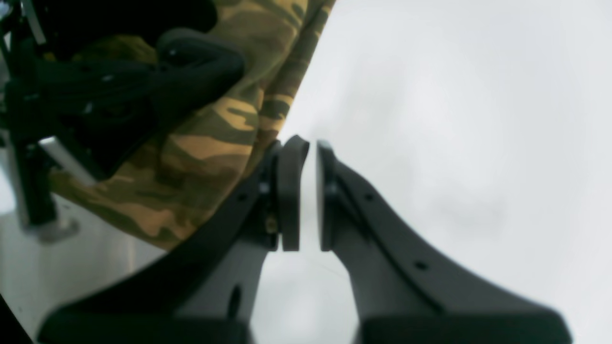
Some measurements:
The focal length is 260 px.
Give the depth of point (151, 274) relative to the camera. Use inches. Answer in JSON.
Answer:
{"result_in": 2.1}
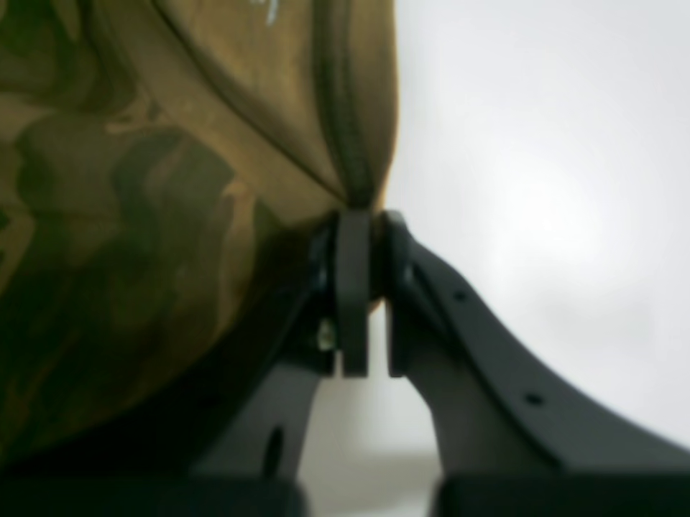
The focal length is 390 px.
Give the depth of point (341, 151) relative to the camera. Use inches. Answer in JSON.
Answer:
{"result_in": 4.6}
